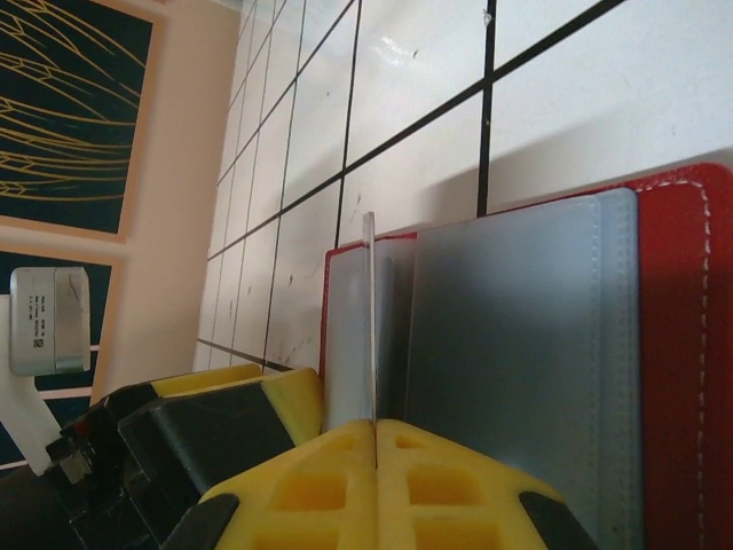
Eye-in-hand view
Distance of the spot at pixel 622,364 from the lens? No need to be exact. Looks like 3 in.
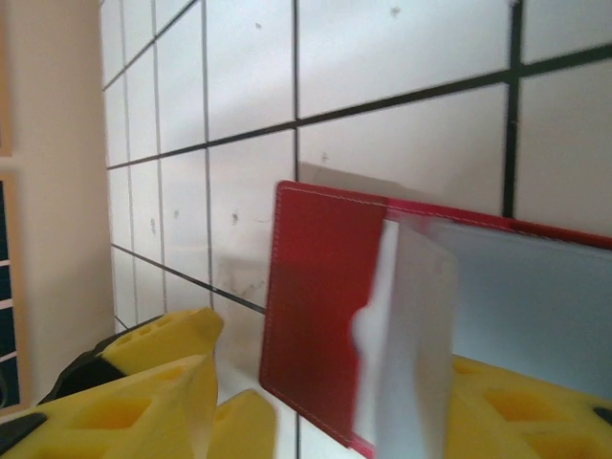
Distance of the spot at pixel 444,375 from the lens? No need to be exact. Looks like 3 in.
